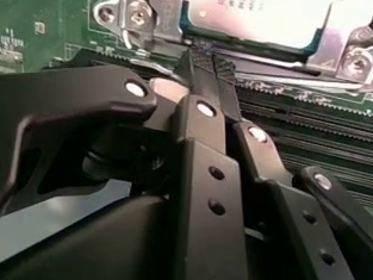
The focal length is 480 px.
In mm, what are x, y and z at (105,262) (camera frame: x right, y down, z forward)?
(-12, 18, 71)

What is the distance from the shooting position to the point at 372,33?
13.9 cm

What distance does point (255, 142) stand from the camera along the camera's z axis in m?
0.123

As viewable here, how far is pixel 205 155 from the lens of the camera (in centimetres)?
9.6

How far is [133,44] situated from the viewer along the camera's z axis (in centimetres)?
16.0

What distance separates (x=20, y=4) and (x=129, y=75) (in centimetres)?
7.3

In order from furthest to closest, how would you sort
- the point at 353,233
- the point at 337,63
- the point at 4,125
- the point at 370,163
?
the point at 370,163 > the point at 337,63 > the point at 353,233 > the point at 4,125

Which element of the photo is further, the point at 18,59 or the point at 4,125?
the point at 18,59

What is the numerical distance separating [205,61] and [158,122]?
39 millimetres

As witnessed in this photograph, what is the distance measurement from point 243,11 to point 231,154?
46 millimetres

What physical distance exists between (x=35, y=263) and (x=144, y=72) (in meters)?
0.106

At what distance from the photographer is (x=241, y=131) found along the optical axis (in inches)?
4.88

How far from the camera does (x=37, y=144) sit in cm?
9.0

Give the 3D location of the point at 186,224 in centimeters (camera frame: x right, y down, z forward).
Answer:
(0.0, 1.3, 7.5)

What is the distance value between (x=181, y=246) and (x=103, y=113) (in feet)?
0.130

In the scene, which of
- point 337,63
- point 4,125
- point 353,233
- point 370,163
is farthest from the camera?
point 370,163

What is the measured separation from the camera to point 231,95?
0.137 meters

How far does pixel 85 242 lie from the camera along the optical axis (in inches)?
2.87

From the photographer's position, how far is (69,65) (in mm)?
162

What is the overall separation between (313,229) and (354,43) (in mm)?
72

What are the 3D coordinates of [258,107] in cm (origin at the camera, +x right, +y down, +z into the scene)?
(2.5, -1.1, 16.6)

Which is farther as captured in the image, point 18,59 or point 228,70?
point 18,59
